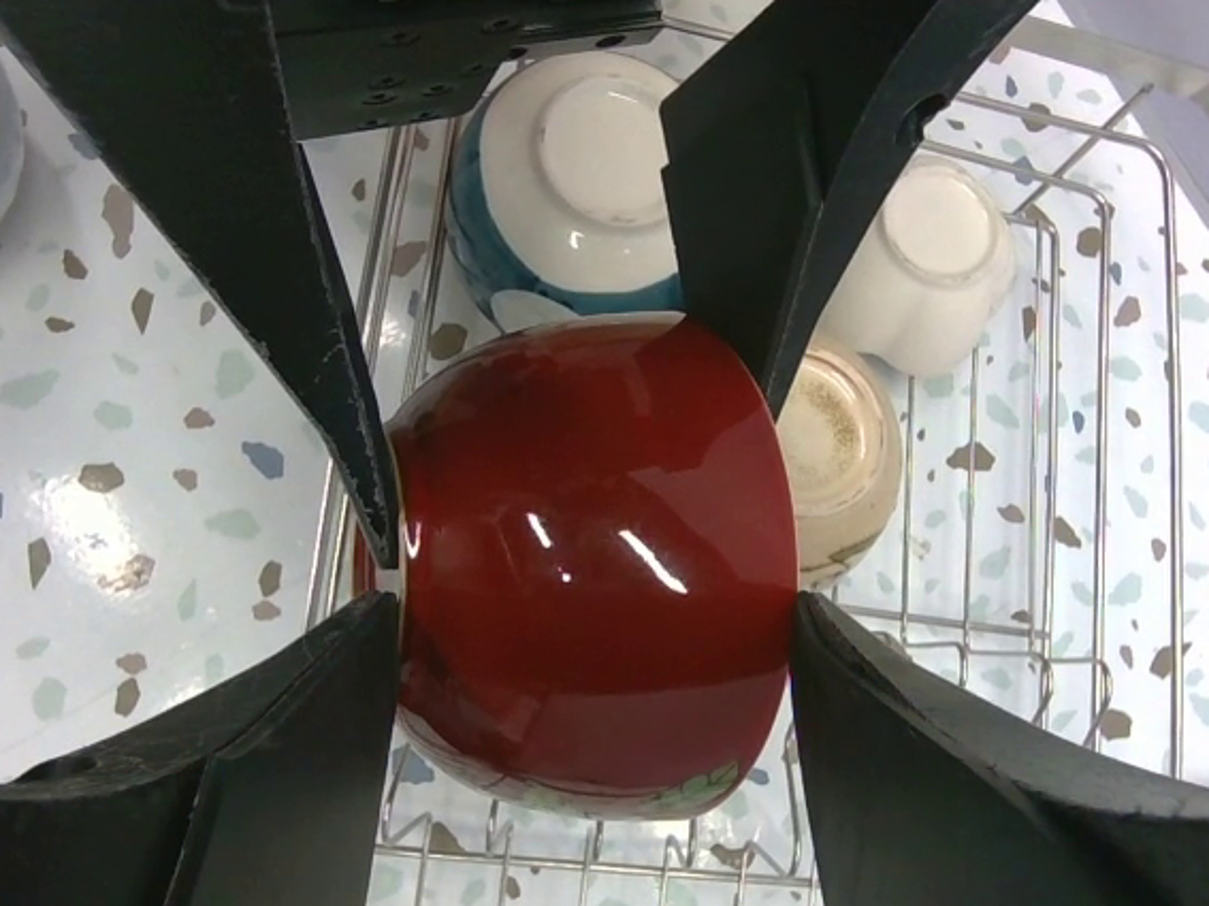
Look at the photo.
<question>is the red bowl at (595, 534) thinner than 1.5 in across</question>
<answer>No.</answer>
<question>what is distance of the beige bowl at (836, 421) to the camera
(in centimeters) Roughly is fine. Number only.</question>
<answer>28</answer>
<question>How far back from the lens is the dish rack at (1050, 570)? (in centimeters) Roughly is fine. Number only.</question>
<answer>39</answer>
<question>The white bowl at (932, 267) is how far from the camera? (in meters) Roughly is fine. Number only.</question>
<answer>0.33</answer>
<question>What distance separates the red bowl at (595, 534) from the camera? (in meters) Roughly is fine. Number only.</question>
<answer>0.14</answer>
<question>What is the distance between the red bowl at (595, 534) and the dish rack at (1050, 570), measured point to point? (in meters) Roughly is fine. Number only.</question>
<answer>0.33</answer>
